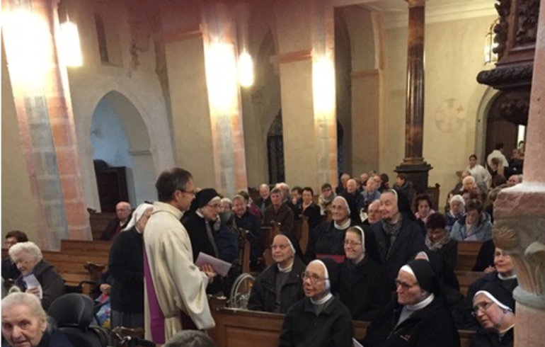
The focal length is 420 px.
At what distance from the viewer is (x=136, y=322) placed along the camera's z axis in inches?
137

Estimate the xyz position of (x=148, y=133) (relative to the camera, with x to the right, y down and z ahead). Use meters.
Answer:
(-3.79, -1.22, 12.88)

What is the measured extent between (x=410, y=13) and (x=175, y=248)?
8.36 m

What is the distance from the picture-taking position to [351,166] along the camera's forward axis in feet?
51.0

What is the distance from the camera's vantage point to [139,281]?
3432 mm

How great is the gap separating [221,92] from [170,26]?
6.98ft

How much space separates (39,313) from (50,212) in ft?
17.8

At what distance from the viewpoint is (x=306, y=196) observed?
7.40 meters

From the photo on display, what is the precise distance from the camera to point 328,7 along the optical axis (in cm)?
1059

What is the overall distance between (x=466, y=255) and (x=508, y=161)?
7.70 meters

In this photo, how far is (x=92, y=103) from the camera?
1139 cm

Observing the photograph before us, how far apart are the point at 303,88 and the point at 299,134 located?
3.93ft

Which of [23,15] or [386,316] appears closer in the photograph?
[386,316]

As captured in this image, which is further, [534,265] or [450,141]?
[450,141]

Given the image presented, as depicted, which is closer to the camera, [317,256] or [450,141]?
[317,256]

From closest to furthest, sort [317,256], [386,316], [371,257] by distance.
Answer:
[386,316] → [371,257] → [317,256]

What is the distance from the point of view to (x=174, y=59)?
10.5 metres

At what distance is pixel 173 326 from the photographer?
9.30ft

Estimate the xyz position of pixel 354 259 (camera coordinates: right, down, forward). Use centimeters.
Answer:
(68, 71, 350)

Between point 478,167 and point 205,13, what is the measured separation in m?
6.91

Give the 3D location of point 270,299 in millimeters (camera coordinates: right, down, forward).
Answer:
(-15, 1091, 3648)

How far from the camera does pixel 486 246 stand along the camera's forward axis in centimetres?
427

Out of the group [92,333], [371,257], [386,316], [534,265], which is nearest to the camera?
[534,265]
